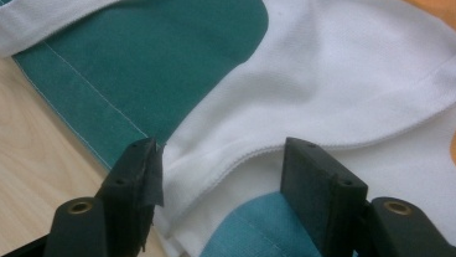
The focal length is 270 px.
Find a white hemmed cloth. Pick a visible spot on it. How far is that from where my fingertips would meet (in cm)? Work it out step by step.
Where the fingertips would meet: pixel (216, 154), depth ≈ 11.2 cm
White hemmed cloth: pixel (343, 83), depth ≈ 15.9 cm
Ahead = object depth - fingertip depth = 15.9 - 11.2 = 4.7 cm
Right of the fingertips ≈ 7.9 cm
Down from the fingertips ≈ -3.9 cm
Straight-line distance = √(ahead² + right² + down²) = √(4.7² + 7.9² + (-3.9)²) = 10.0 cm
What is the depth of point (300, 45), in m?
0.17
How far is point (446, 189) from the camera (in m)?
0.11
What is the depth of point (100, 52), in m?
0.19
